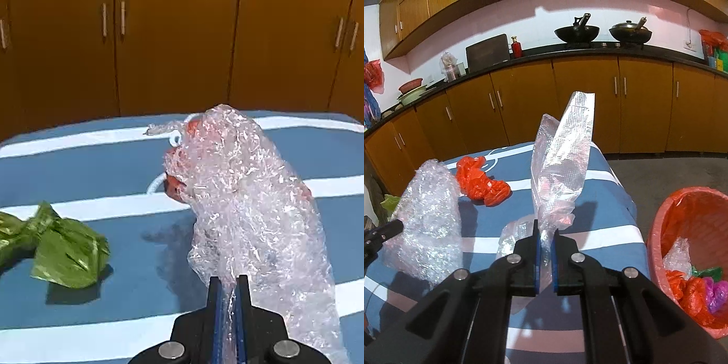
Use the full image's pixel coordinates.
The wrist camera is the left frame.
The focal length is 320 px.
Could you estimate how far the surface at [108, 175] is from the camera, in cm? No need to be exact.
About 33 cm.
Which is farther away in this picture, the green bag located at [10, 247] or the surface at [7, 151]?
The surface at [7, 151] is further away.
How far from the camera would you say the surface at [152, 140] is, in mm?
It's 389 mm away.
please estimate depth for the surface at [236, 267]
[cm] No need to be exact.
Close to 12 cm.
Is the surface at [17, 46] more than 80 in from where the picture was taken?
no
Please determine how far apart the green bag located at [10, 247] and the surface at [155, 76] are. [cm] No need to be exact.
Just about 90 cm.
